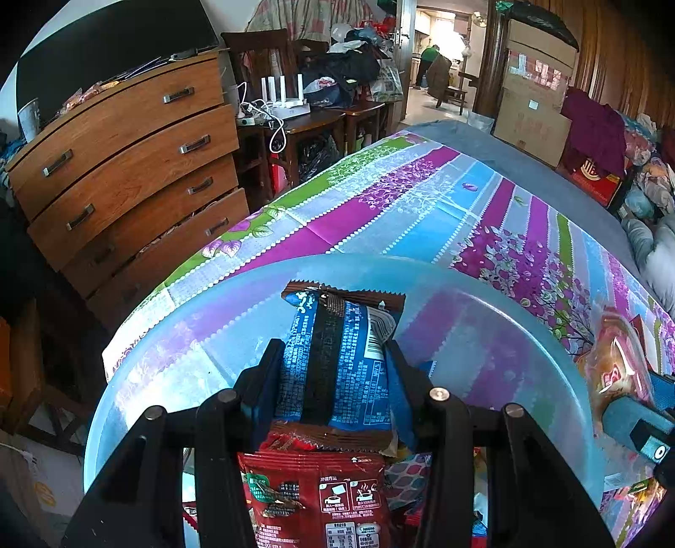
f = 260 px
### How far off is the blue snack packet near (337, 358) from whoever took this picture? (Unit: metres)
0.103 metres.

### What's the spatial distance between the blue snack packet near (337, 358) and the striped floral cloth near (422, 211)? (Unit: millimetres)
399 millimetres.

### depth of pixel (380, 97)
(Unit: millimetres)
1418 millimetres.

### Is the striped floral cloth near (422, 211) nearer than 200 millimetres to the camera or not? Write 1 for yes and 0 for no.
0

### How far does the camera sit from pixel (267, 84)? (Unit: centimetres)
99.1 centimetres.

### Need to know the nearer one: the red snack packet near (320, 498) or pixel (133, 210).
The red snack packet near (320, 498).

